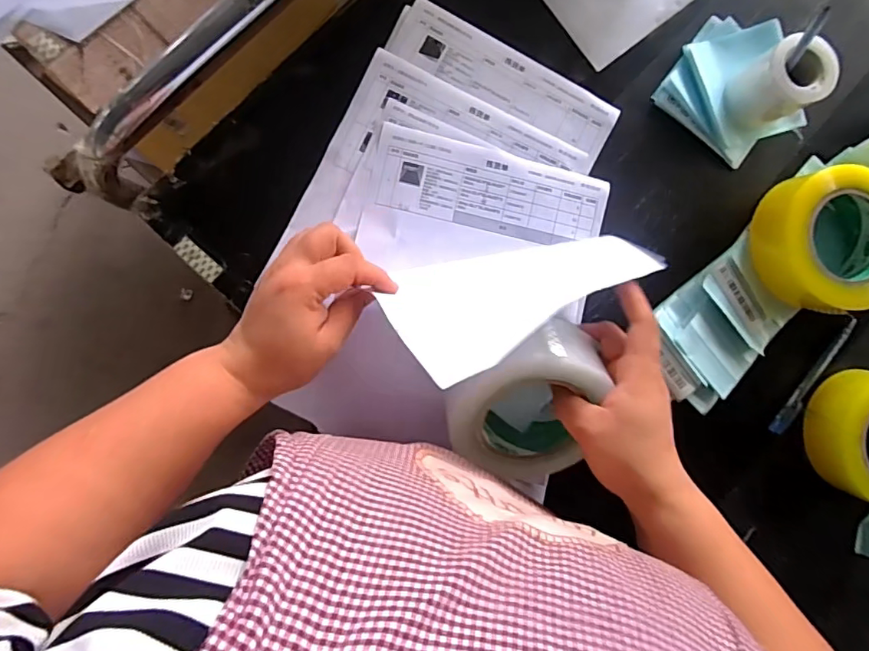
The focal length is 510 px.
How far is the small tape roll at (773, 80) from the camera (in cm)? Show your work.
Edges: (732, 122), (832, 47)
Physical size across the line of sight ≈ 11.0 cm
Size in the image = √((832 − 732)² + (122 − 47)²) = 125 px
Depth = focal length × physical size ÷ size in the image = 510 × 11.0 ÷ 125 = 44.9 cm
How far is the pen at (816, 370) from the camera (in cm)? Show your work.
Edges: (857, 320), (772, 434)
Physical size across the line of sight ≈ 13.0 cm
Size in the image = √((857 − 772)² + (434 − 320)²) = 142 px
Depth = focal length × physical size ÷ size in the image = 510 × 13.0 ÷ 142 = 46.7 cm
